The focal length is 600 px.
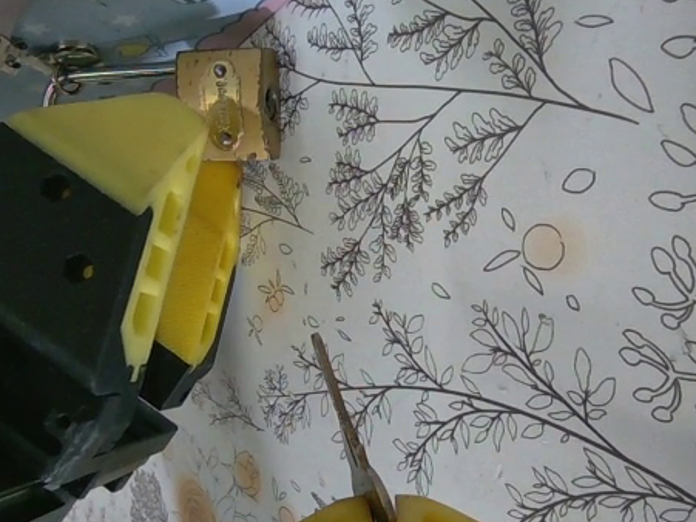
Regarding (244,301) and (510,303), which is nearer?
(510,303)

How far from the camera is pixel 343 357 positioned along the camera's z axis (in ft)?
0.530

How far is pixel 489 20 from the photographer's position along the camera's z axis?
118 millimetres

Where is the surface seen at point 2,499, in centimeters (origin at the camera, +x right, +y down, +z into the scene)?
(-6.7, 4.6, 11.5)

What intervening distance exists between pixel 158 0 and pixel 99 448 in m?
0.109

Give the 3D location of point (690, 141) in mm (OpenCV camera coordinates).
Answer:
(52, -18, 90)

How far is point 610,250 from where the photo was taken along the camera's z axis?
3.99 inches

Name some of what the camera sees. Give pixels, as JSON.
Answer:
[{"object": "thin dark key", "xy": [341, 411]}]

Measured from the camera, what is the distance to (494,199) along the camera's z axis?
0.393 feet

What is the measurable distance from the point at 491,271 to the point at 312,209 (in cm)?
6.2

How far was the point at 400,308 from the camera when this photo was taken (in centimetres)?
14.3

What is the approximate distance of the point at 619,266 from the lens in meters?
0.100

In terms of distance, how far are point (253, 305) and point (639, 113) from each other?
0.132 meters

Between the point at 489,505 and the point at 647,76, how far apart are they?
89 millimetres

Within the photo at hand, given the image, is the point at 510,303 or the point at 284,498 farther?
the point at 284,498

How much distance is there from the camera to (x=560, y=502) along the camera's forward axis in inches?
4.41

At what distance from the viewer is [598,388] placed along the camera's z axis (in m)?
0.105
